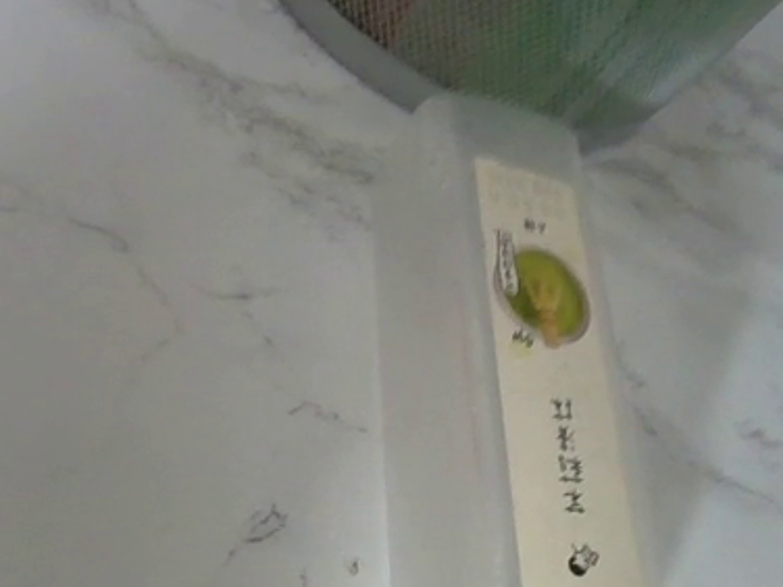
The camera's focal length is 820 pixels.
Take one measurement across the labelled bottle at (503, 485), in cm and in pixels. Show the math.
Actual span ~ 6.7 cm
Edges: (388, 492), (635, 479)
Span in pixels = sqrt((635 - 388)**2 + (492 - 479)**2) = 247 px
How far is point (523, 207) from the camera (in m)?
0.225
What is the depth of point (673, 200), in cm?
35.3
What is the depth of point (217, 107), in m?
0.274
